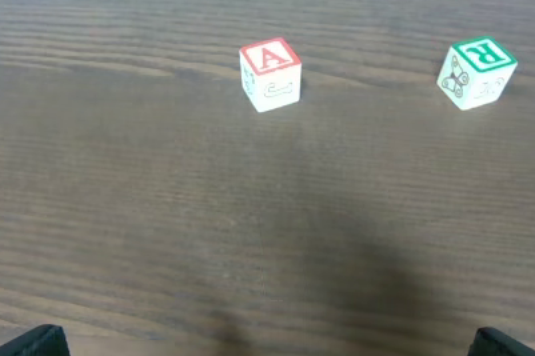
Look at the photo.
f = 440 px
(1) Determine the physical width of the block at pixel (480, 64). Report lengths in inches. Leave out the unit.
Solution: 1.6
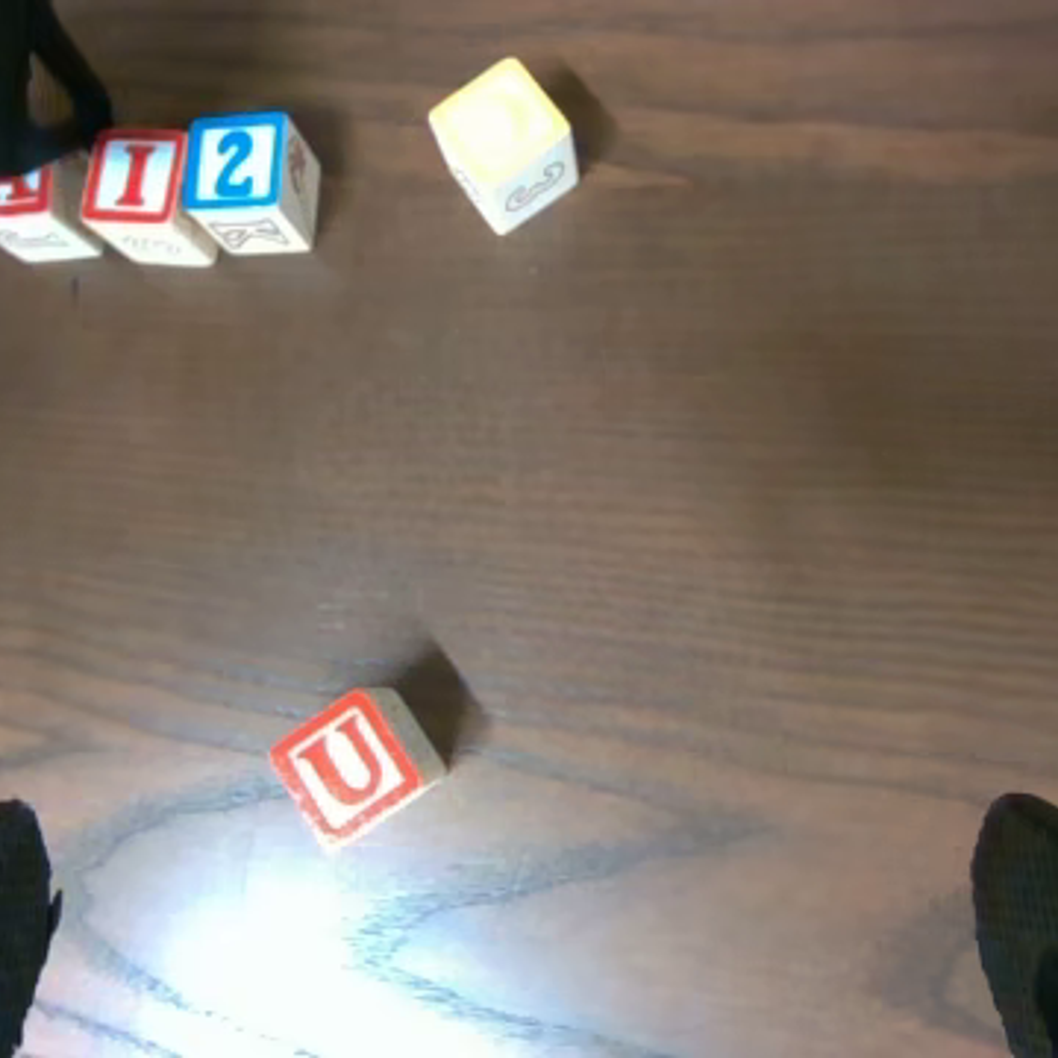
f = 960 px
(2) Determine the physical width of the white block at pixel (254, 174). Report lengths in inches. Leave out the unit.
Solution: 1.5
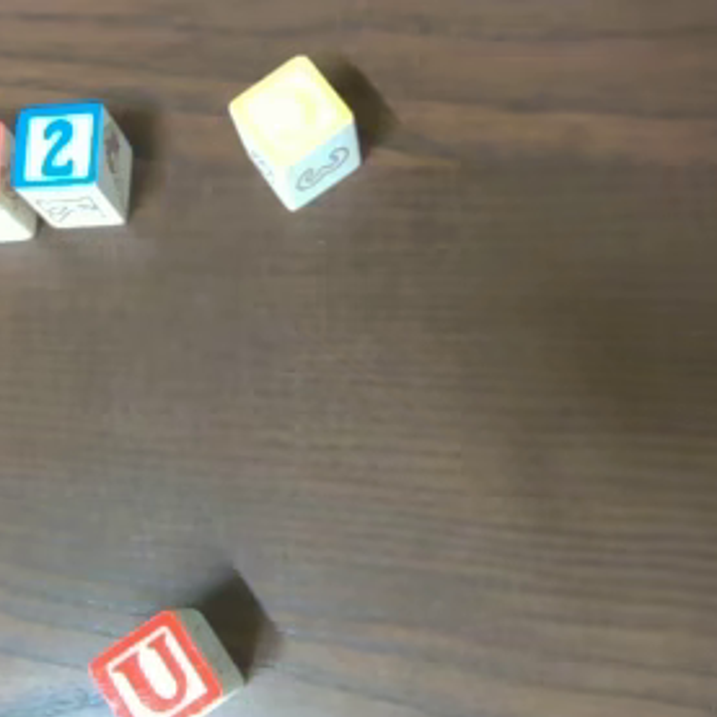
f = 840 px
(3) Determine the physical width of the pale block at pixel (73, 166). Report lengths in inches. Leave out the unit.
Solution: 1.5
